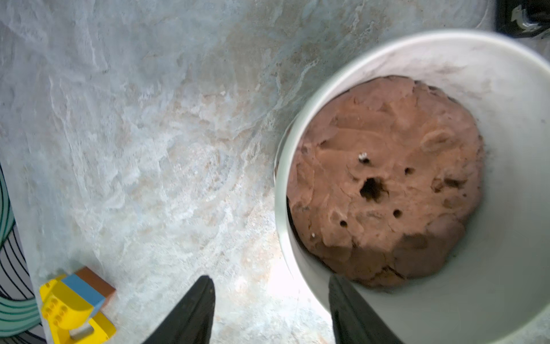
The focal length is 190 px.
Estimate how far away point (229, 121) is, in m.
0.297
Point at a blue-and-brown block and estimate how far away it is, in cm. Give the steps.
Pixel: (71, 281)
Endpoints: (71, 275), (99, 309)
Span in the image = √((99 - 71)² + (309 - 275)²) = 44 px
Actual span ≈ 6.8 cm
Distance from the camera = focal length × actual span / span in the image = 190 × 6.8 / 44 = 29.4 cm
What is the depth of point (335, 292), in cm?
8.6
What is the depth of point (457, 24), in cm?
27.0
